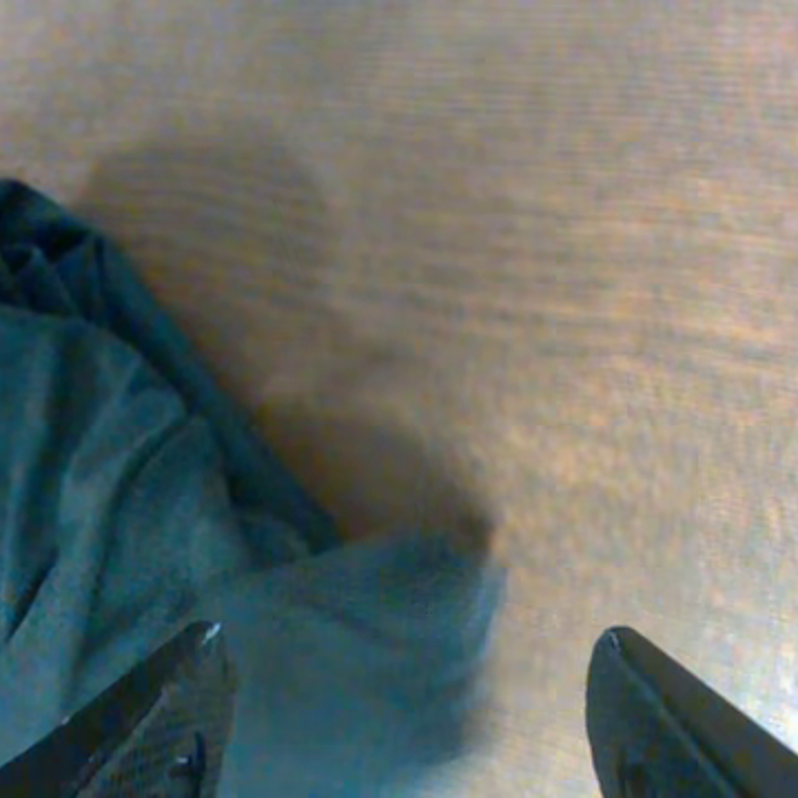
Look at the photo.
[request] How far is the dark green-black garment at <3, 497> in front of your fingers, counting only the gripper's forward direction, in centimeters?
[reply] 8.8 cm
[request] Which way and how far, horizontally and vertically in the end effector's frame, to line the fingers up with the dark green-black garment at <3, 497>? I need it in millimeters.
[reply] 107 mm to the left / 31 mm down
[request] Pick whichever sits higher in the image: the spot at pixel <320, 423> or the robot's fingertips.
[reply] the spot at pixel <320, 423>
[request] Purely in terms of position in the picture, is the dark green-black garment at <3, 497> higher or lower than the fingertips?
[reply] higher
